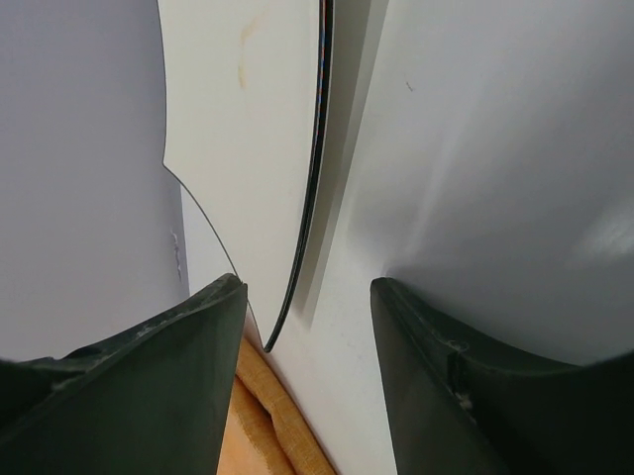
distance to the surface at [140, 228] minus distance to the surface at [244, 210]:
253 mm
measured depth of the surface at [485, 407]:
54 mm
farther of the surface at [318, 197] and the surface at [142, 149]:
the surface at [142, 149]
the surface at [100, 257] z distance from camera:
502 mm
the surface at [477, 306] ↔ the surface at [318, 197] distance:
88 mm
the surface at [477, 306] depth estimate:
116 mm
